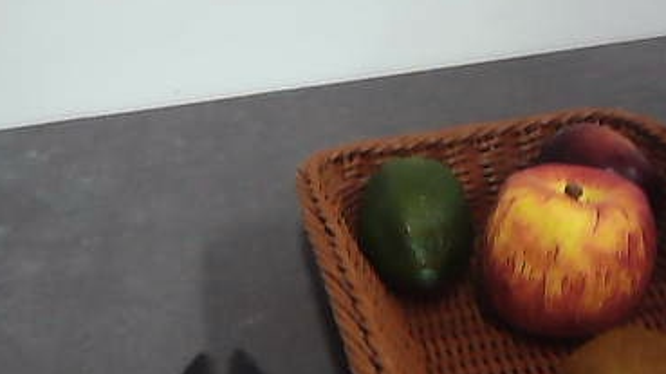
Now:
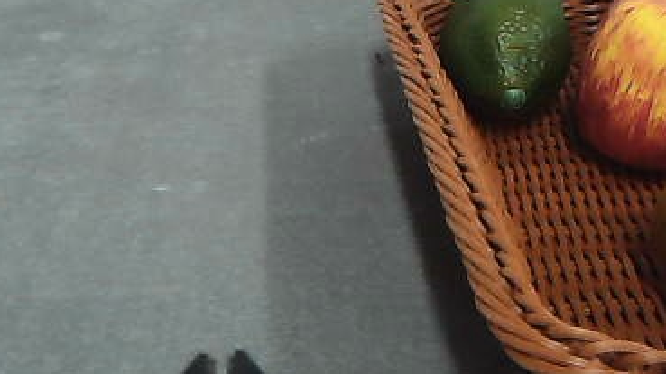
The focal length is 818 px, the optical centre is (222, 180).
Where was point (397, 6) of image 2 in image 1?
[314, 197]
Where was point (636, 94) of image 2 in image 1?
[530, 274]
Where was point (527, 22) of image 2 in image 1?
[430, 208]
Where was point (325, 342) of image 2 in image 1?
out of view
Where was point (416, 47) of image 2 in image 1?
[331, 240]
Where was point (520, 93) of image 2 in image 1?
[431, 272]
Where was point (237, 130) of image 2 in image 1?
[178, 320]
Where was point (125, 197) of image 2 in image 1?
out of view
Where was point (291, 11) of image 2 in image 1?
[224, 189]
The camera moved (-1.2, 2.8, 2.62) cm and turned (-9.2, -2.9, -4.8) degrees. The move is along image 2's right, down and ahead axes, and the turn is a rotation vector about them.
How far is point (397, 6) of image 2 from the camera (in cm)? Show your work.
Match in image 1: (314, 197)
Lens distortion: small
Without the rotation = (314, 197) rotated by (9.2, 2.9, 4.8) degrees = (361, 74)
Shift in y = 74 - 6 = 68 px
Pixels from centre = 74 - 180 = -106 px
Depth = (focal length * move down - pixels from centre * move ahead) / shift = (818 * 2.8 - (-106) * 2.62) / 68 = (2290.4 - (-277.72)) / 68 = 2568.12 / 68 = 37.8 cm
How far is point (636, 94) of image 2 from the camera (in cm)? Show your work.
Match in image 1: (530, 274)
Lens distortion: small
Without the rotation = (530, 274) rotated by (9.2, 2.9, 4.8) degrees = (572, 170)
Shift in y = 170 - 94 = 76 px
Pixels from centre = 170 - 180 = -10 px
Depth = (focal length * move down - pixels from centre * move ahead) / shift = (818 * 2.8 - (-10) * 2.62) / 76 = (2290.4 - (-26.2)) / 76 = 2316.6 / 76 = 30.5 cm
